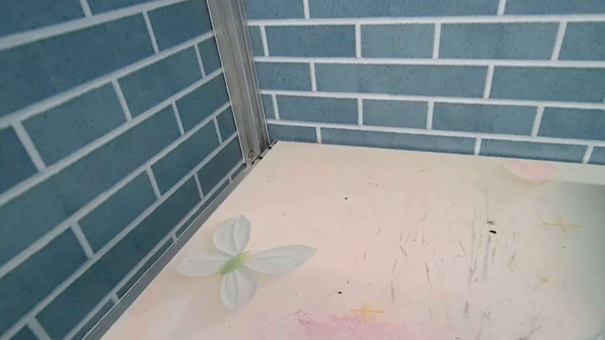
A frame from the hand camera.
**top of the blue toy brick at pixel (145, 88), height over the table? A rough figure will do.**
5 inches

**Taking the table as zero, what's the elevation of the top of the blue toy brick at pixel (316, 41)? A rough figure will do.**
5 inches

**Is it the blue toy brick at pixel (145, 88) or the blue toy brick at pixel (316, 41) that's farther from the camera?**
the blue toy brick at pixel (316, 41)

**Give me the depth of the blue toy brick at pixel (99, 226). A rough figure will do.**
13 inches

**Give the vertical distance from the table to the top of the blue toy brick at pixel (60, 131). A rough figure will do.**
5 inches

